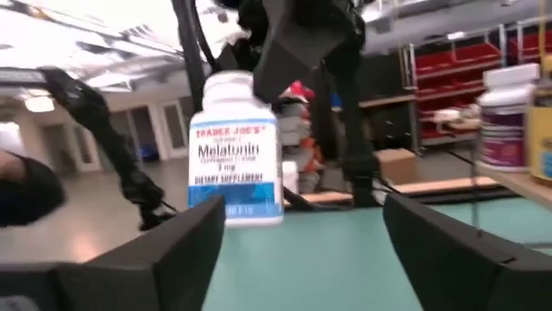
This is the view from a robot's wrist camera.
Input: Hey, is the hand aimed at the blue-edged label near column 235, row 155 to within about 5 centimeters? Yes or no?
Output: Yes
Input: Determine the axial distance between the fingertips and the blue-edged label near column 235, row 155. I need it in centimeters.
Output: Approximately 3.4 centimeters.
